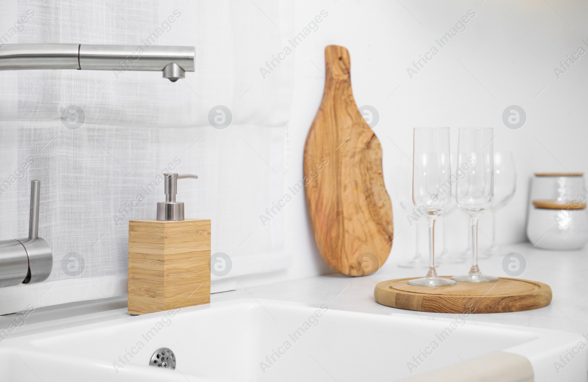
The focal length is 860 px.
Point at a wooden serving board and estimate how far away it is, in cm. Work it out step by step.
Position in the image: (346, 177)
Endpoints: (330, 45), (357, 275)
Size in pixels = √((357 − 330)² + (275 − 45)²) = 232 px
Real size ≈ 36.9 cm
Distance = focal length × real size / size in pixels = 860 × 36.9 / 232 = 136.8 cm
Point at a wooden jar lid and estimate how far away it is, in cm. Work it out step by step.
Position in the image: (559, 174)
Endpoints: (535, 174), (583, 174)
Size in pixels = 583 − 535 = 48 px
Real size ≈ 10.8 cm
Distance = focal length × real size / size in pixels = 860 × 10.8 / 48 = 193.5 cm
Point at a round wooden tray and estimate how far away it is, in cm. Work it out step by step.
Position in the image: (465, 295)
Endpoints: (373, 293), (549, 295)
Size in pixels = √((549 − 373)² + (295 − 293)²) = 176 px
Real size ≈ 22.8 cm
Distance = focal length × real size / size in pixels = 860 × 22.8 / 176 = 111.4 cm
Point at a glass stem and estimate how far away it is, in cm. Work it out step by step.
Position in the image: (474, 246)
Endpoints: (474, 216), (474, 273)
Size in pixels = 273 − 216 = 57 px
Real size ≈ 8.2 cm
Distance = focal length × real size / size in pixels = 860 × 8.2 / 57 = 123.7 cm
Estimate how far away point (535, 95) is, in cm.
205.2
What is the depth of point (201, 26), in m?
1.171
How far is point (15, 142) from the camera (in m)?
1.006
